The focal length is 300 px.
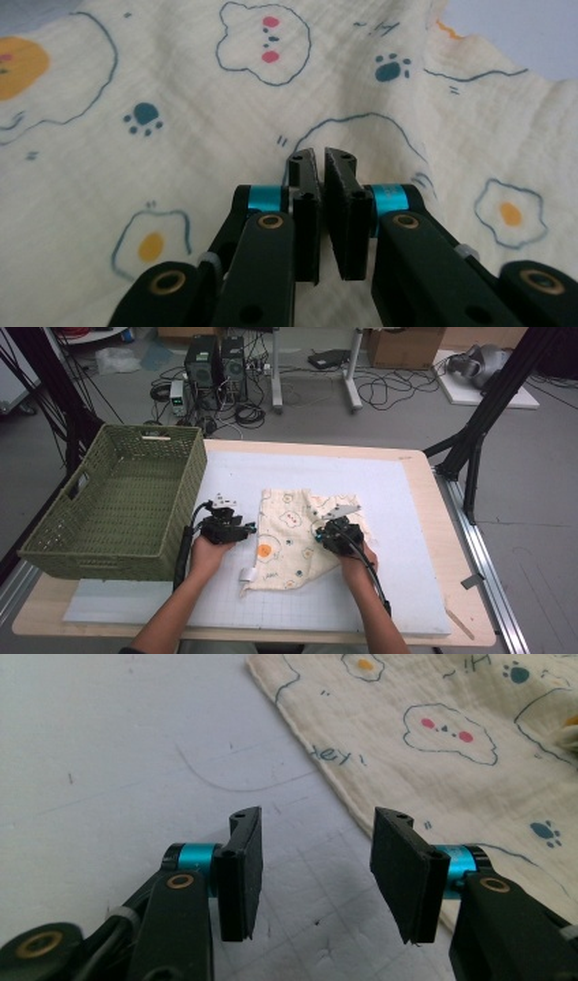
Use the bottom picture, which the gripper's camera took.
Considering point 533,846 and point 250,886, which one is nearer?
point 250,886

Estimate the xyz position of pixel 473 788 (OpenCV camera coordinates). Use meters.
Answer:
(0.097, -0.015, 0.154)

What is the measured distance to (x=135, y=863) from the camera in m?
0.104

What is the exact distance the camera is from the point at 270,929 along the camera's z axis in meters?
0.101

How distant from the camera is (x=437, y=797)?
0.146 m

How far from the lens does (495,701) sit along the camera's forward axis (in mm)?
196

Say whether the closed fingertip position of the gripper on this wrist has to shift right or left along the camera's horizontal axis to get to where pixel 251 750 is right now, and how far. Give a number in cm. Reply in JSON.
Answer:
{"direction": "left", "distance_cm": 2.7}

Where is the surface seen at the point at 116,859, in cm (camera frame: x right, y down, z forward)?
(-6.1, 1.5, 10.4)

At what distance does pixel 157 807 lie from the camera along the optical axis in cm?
11.7

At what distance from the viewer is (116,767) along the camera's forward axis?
0.123 meters

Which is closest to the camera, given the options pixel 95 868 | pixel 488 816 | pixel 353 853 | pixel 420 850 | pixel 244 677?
pixel 420 850

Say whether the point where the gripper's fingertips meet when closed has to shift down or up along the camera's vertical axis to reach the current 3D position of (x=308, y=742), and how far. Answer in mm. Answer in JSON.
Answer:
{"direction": "up", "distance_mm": 45}

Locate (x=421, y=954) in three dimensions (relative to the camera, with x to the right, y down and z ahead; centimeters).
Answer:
(4.8, 4.9, 10.6)

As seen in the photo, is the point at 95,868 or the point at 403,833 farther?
the point at 95,868

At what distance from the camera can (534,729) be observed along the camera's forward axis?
0.193 m

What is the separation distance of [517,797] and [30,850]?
21.9 centimetres

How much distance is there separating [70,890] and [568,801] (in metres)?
0.237

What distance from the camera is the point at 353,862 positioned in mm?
120

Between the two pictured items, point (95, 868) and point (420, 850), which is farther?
point (95, 868)

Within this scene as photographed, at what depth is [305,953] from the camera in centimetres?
9.9

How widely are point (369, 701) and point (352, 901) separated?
12.4 cm

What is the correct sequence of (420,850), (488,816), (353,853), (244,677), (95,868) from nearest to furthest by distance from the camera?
(420,850), (95,868), (353,853), (488,816), (244,677)

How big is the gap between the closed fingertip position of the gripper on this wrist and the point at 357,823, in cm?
2.7

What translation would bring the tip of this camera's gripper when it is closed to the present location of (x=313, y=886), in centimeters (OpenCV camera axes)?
(0.0, 1.8, -0.2)

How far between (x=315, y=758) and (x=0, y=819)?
0.126 m

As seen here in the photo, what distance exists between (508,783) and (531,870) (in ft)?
0.171
